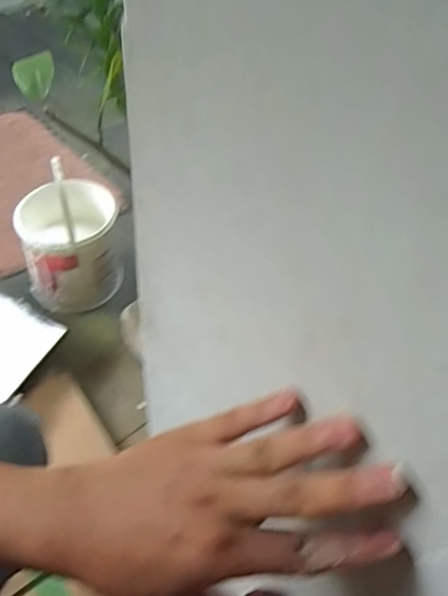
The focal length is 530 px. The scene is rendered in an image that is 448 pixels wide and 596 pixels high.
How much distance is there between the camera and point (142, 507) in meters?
0.28

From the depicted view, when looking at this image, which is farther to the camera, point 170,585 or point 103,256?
point 103,256

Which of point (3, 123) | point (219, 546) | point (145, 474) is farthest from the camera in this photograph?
point (3, 123)

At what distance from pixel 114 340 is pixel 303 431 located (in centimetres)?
74.8

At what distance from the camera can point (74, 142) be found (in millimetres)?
1360

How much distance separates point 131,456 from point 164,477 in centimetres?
3.0

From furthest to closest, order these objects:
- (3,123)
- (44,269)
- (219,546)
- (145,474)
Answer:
(3,123), (44,269), (145,474), (219,546)

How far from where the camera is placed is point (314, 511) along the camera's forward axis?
0.26 m

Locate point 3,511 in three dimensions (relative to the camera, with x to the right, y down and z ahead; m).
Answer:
(-0.118, 0.112, 0.294)

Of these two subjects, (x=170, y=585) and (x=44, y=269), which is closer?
(x=170, y=585)

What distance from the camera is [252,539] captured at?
265 millimetres

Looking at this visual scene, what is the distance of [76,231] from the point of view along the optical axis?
105.5cm

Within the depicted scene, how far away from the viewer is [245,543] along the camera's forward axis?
263mm

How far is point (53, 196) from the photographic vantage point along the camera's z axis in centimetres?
99.1

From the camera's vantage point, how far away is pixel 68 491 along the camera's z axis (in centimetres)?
30.0

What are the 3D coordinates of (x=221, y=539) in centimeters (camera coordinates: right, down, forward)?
(-0.2, 10.7, 26.1)

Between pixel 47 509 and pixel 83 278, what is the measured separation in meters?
0.71

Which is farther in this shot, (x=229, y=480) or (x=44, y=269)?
(x=44, y=269)

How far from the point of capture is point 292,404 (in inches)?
10.97

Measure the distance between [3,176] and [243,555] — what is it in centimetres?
123.0

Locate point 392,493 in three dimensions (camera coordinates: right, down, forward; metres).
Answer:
(0.068, 0.077, 0.237)

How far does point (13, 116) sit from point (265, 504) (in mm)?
1416

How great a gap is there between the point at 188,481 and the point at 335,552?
73 mm
